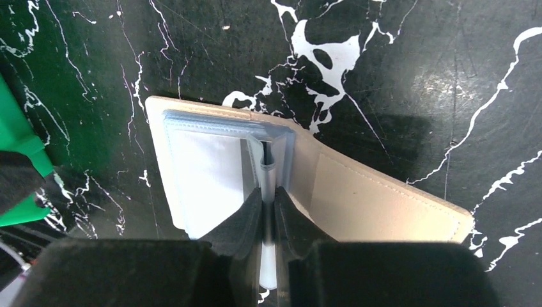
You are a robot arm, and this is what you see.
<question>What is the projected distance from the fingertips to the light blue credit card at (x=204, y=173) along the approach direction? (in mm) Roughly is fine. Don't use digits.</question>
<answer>Thirteen millimetres.</answer>
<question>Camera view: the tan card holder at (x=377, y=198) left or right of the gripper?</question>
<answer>Right.</answer>
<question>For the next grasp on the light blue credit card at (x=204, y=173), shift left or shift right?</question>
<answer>Left.</answer>
